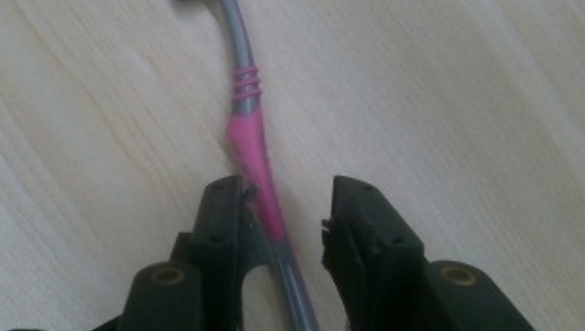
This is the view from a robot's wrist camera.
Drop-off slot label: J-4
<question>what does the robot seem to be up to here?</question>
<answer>Probably picking up a toothbrush</answer>
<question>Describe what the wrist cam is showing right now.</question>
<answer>A slim pink and grey item that looks like a toothbrush lies on a pale wood-grain surface. Two black gripper fingers come in from the bottom of the frame, with the item's lower part between them. The item's top end is cut off by the upper edge of the photo.</answer>
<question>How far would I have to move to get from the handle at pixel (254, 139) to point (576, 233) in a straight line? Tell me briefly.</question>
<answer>Estimated: 11.8 centimetres.</answer>
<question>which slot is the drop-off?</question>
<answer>Slot J-4</answer>
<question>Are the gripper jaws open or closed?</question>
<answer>The jaws are open, with a clear gap between them.</answer>
